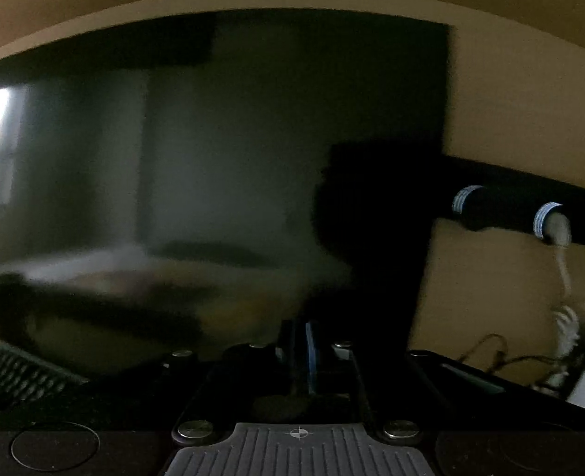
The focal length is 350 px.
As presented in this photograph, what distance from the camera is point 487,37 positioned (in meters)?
0.344

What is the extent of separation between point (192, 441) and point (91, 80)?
34.4cm

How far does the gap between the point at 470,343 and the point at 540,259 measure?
16.9 centimetres

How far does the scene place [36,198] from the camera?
12.42 inches

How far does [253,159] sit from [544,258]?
1.419 feet

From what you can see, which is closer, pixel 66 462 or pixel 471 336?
pixel 66 462

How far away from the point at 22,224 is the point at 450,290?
572mm

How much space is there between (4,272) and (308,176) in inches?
16.54

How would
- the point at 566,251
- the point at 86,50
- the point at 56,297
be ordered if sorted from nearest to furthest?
the point at 86,50
the point at 56,297
the point at 566,251

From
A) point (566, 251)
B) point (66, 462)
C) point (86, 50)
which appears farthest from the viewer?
point (566, 251)

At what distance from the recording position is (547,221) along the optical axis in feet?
1.213

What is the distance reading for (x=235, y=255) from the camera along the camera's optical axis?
0.291 metres

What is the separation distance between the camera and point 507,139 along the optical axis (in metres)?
0.372

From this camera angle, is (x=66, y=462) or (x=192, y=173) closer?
(x=66, y=462)

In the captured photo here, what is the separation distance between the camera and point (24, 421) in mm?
53

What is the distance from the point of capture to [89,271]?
32.3 cm

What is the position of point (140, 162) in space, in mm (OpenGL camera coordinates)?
(-136, 68, -287)

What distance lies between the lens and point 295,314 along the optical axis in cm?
29.1

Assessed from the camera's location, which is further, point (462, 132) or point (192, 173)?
point (462, 132)

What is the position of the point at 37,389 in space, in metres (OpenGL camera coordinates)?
(-0.373, -0.218, -0.373)

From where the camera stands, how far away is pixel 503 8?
1.065 feet

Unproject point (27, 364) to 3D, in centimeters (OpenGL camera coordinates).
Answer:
(-40.1, -18.8, -39.0)

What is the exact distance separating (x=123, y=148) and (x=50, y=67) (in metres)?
0.155
